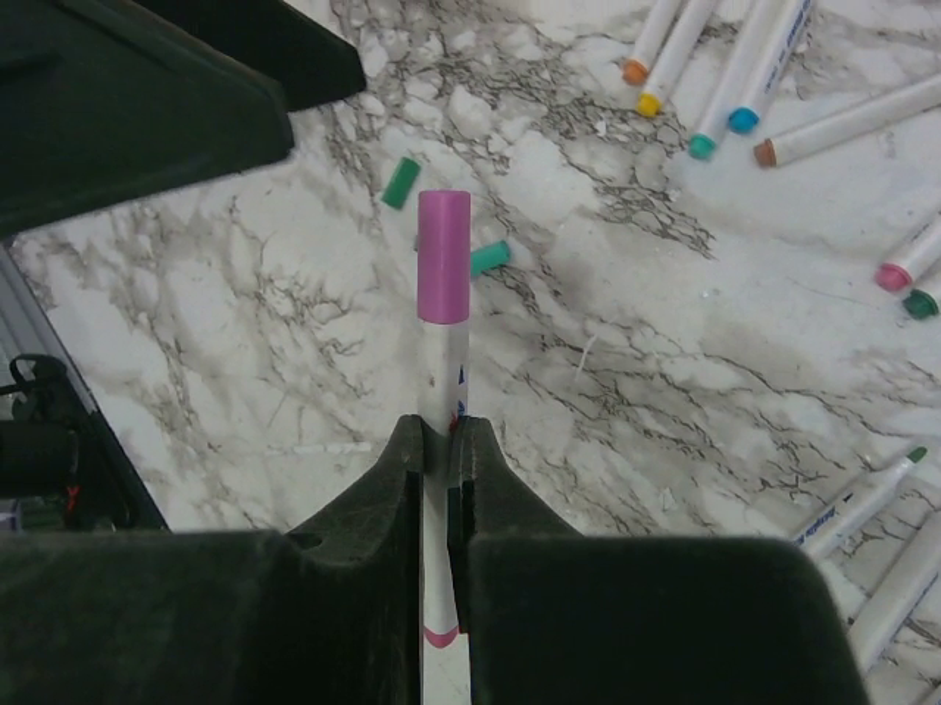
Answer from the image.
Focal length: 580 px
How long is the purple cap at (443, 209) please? Approx. 0.030m
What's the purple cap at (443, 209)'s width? Approx. 0.012m
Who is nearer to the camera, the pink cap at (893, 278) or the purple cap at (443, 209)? The purple cap
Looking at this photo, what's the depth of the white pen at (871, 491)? Approx. 0.227m
